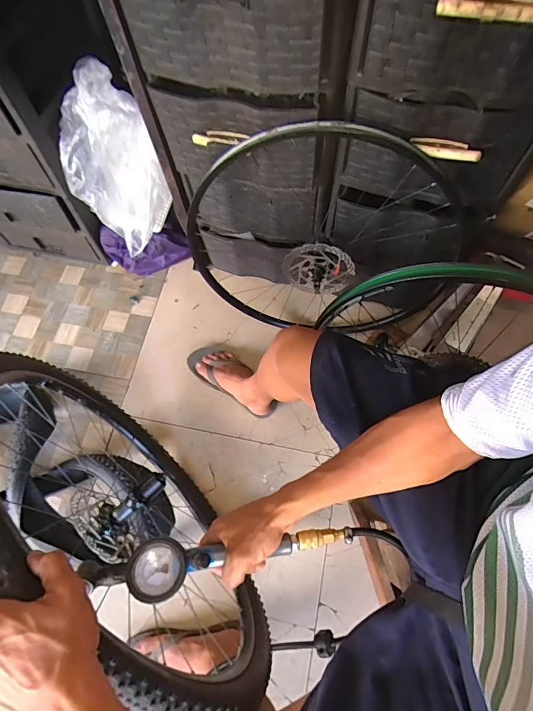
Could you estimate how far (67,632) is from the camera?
32.7cm

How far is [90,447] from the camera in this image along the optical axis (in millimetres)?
1055

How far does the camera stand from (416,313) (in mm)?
1033

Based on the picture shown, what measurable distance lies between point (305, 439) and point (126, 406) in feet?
1.623

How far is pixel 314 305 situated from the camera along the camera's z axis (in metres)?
1.122

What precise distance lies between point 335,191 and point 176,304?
0.594 metres

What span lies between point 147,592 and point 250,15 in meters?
0.716

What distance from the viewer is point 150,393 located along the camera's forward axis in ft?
3.641

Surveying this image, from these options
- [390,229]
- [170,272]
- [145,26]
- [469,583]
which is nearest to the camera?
[469,583]

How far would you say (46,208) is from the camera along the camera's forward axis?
3.438 ft

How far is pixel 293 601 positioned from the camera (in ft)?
2.987

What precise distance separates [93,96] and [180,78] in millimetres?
266

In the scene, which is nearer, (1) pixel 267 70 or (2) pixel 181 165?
(1) pixel 267 70

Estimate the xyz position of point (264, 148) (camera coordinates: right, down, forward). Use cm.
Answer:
(-0.2, -36.2, 68.6)

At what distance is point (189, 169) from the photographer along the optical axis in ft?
2.697

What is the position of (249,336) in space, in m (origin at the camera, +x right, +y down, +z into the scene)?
(-0.049, -0.056, 1.153)

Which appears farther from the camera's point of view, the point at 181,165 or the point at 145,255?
the point at 145,255

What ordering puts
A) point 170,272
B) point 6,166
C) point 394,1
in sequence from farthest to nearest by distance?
point 170,272
point 6,166
point 394,1

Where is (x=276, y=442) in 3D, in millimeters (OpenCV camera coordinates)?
(26, 226, 1038)

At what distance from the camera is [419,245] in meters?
0.848

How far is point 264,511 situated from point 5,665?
0.261 meters

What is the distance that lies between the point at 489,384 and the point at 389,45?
51.2cm

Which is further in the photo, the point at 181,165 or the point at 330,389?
the point at 181,165
